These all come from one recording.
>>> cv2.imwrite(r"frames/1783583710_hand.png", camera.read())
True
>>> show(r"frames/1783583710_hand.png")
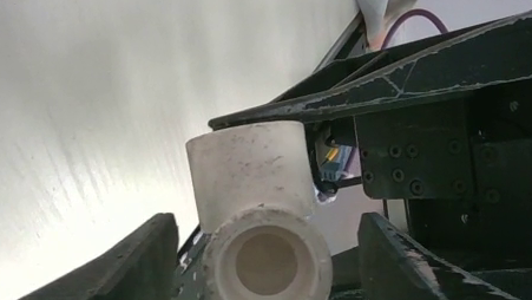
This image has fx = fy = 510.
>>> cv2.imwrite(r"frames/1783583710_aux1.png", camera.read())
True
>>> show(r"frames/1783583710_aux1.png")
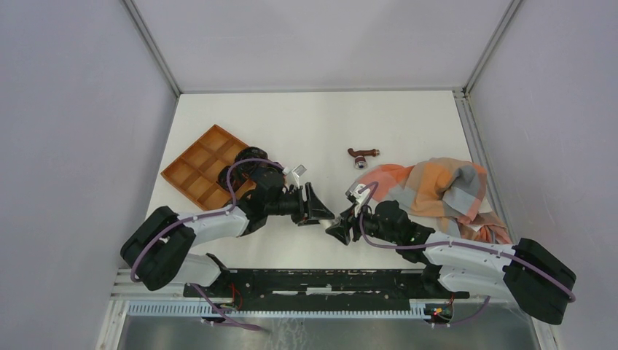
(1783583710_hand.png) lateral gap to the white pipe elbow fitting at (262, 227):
0.1 centimeters left
